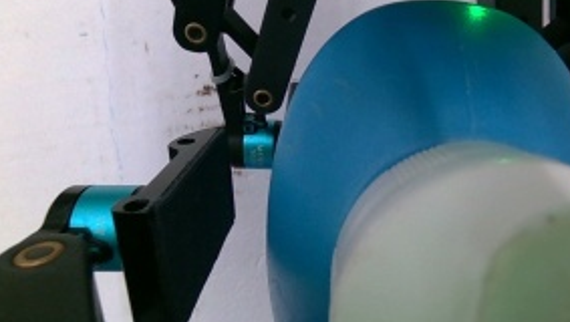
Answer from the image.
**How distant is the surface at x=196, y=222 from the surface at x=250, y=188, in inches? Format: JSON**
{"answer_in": 7.2}

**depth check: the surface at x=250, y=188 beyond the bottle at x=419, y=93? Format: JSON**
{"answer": true}

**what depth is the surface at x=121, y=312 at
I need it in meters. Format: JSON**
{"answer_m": 0.301}

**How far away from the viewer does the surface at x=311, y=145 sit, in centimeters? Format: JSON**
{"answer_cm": 5.7}

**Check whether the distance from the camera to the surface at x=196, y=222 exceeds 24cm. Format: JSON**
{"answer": false}

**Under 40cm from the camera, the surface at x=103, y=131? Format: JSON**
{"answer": true}

